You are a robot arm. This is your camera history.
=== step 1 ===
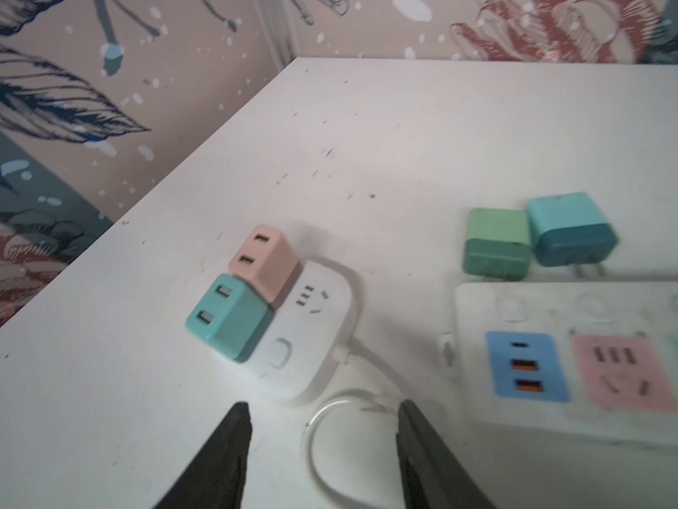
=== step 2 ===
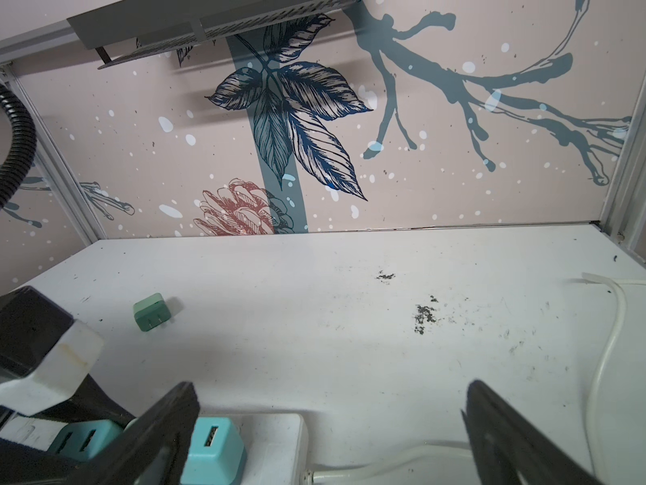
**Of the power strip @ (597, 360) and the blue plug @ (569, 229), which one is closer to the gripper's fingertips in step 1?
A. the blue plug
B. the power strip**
B.

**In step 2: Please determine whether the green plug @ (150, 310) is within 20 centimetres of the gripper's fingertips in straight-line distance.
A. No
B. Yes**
A.

